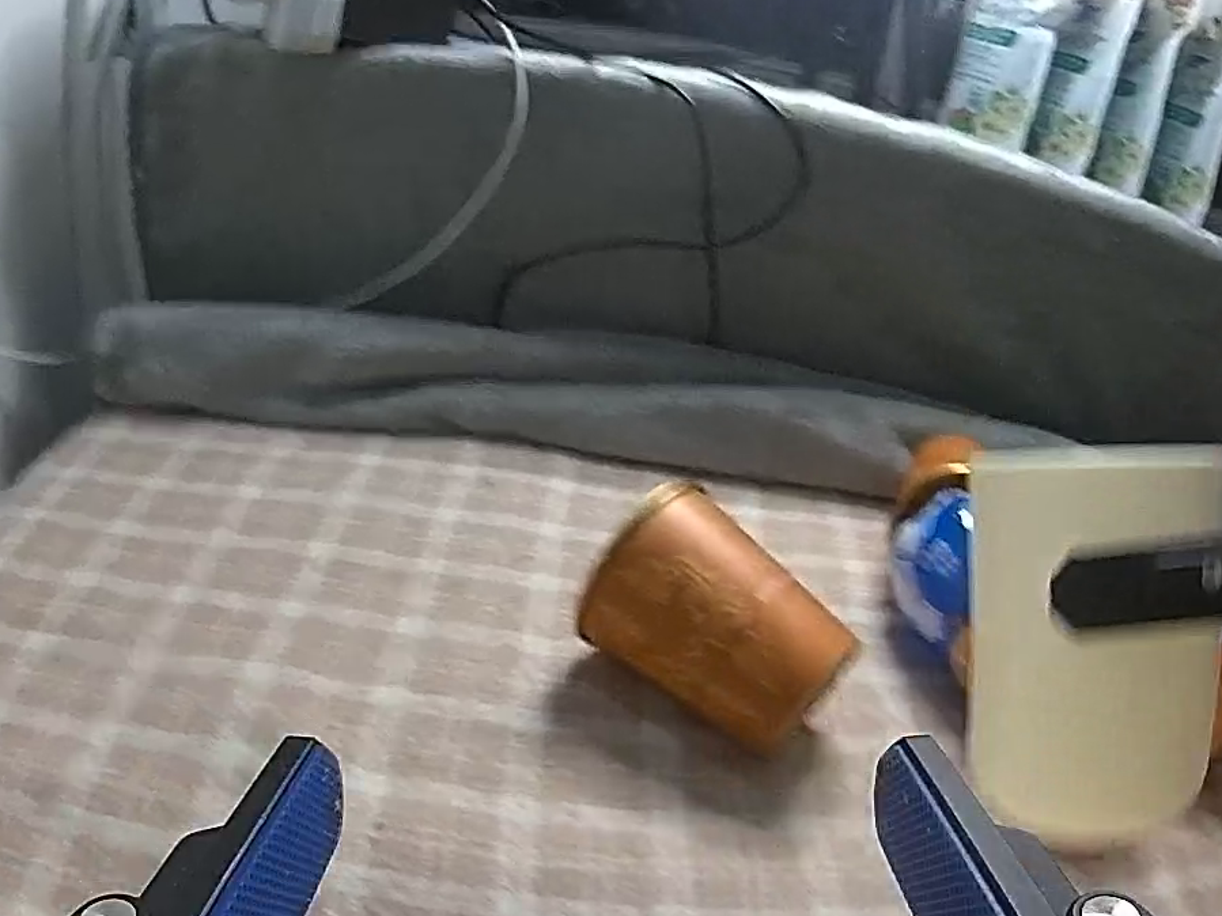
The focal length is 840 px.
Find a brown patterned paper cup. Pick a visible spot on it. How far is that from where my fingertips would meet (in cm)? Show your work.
Where the fingertips would meet: pixel (609, 744), depth ≈ 13.1 cm
Brown patterned paper cup: pixel (681, 598), depth ≈ 27.7 cm
Ahead = object depth - fingertip depth = 27.7 - 13.1 = 14.6 cm
Right of the fingertips ≈ 2.4 cm
Down from the fingertips ≈ -1.1 cm
Distance = √(ahead² + right² + down²) = √(14.6² + 2.4² + (-1.1)²) = 14.8 cm
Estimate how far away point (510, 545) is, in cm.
36.9
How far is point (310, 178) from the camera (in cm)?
41.1
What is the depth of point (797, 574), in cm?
38.8
